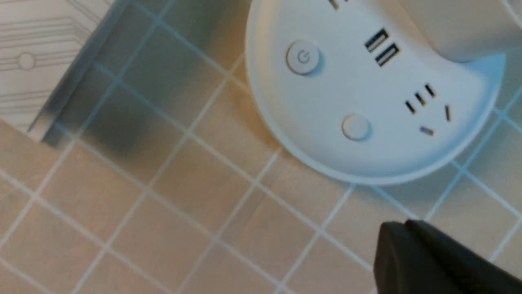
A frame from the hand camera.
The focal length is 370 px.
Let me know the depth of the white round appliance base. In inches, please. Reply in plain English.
In camera coordinates, the white round appliance base has a depth of 7 in.
